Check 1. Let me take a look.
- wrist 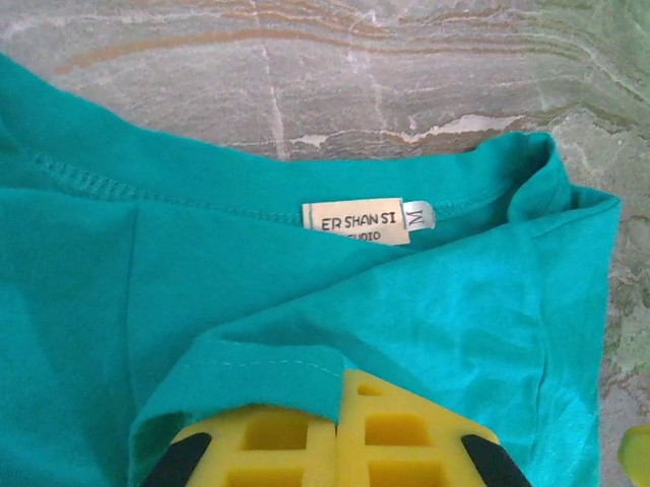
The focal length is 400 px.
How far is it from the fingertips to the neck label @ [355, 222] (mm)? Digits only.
53
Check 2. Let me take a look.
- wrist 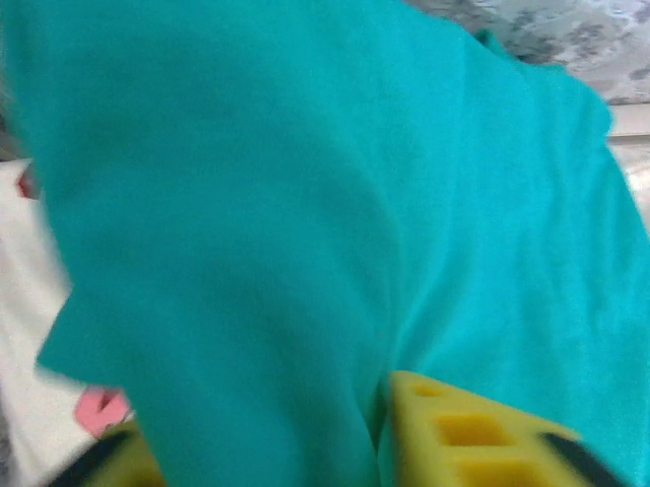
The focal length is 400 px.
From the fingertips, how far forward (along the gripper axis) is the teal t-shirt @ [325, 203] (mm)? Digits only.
21
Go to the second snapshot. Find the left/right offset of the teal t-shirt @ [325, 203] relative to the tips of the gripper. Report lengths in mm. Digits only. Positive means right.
-3
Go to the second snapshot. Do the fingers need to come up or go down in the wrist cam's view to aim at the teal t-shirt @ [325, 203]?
up
